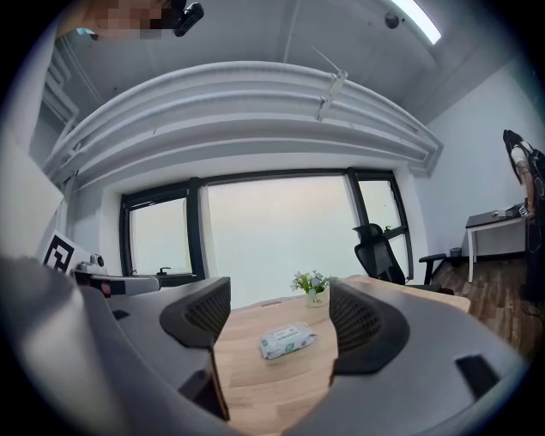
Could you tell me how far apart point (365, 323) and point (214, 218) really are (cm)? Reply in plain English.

The real-world distance between point (365, 323) and point (214, 218) is approximately 123.1 cm.

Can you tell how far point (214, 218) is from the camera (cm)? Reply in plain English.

Seen from the camera, point (214, 218) lies at a depth of 113.0 cm.

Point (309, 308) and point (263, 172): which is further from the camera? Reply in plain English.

Of point (309, 308) and point (263, 172), the more remote from the camera is point (263, 172).

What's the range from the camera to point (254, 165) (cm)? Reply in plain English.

The distance from the camera to point (254, 165) is 107.7 cm.

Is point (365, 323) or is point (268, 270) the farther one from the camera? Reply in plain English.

For point (365, 323) versus point (268, 270), the deeper object is point (268, 270).

